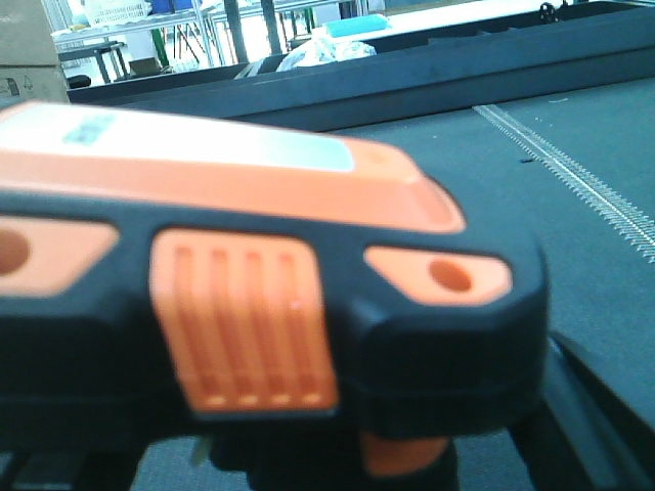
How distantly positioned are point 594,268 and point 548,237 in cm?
4.8

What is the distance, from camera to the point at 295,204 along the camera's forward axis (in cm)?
7.0

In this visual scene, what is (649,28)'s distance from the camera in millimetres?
652

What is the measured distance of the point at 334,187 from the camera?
3.01 inches

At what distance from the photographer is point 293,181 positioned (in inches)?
2.95

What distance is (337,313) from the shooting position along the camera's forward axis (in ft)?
0.201

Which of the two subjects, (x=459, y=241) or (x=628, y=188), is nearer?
(x=459, y=241)

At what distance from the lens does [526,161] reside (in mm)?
508

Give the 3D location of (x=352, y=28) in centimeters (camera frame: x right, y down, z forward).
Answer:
(10.3, -78.9, 196.7)

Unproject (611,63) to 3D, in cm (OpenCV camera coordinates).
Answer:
(38.0, -22.3, 67.6)

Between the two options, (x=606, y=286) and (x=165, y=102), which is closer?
(x=606, y=286)

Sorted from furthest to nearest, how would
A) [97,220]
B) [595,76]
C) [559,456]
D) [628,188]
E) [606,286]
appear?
[595,76], [628,188], [606,286], [559,456], [97,220]

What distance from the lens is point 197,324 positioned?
0.210ft

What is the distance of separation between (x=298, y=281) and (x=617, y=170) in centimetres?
47.6

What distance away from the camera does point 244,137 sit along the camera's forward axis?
3.43 inches

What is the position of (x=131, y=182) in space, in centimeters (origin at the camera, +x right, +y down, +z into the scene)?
(-2.6, -0.6, 6.8)

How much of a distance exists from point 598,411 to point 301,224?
6.2cm

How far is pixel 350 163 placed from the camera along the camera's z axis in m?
0.085

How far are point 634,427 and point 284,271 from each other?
6.4 cm

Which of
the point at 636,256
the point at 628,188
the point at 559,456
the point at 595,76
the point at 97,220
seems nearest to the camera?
the point at 97,220

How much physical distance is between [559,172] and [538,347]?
440mm

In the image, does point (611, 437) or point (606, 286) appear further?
point (606, 286)

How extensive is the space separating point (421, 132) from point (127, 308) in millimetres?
622
